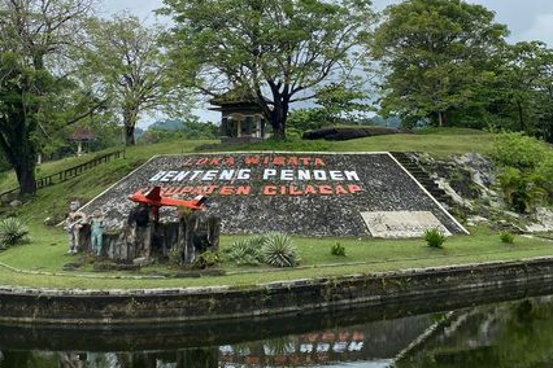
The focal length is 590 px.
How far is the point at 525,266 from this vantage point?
21.4 meters

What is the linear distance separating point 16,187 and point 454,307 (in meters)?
36.4

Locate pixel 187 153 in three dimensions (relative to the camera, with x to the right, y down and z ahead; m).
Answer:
(-5.09, -1.79, 33.94)

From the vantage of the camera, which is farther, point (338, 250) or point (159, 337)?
point (338, 250)

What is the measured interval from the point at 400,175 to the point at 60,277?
18433 mm

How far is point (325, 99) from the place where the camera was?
38.0 m

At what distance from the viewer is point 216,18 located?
119ft

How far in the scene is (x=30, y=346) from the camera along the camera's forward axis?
14.7m

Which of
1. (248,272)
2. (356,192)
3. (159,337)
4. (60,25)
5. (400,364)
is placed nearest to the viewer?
(400,364)

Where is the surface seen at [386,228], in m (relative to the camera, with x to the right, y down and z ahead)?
(4.90, 1.97, 26.30)

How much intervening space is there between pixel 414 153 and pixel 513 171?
544cm

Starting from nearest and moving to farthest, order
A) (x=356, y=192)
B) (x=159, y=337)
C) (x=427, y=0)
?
(x=159, y=337) < (x=356, y=192) < (x=427, y=0)

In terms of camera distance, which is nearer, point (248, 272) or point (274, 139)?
point (248, 272)

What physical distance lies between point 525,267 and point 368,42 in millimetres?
21287

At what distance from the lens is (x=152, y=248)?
66.0 ft

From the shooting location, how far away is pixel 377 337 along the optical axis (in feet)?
50.0

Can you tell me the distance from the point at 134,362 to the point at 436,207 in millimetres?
18820

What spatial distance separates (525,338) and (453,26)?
35.1m

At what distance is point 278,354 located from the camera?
13.9 meters

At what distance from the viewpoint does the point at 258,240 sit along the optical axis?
837 inches

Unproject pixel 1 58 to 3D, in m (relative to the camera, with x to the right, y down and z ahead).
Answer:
(-15.17, -6.96, 32.55)

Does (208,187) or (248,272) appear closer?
(248,272)

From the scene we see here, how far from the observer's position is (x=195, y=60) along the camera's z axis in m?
35.5
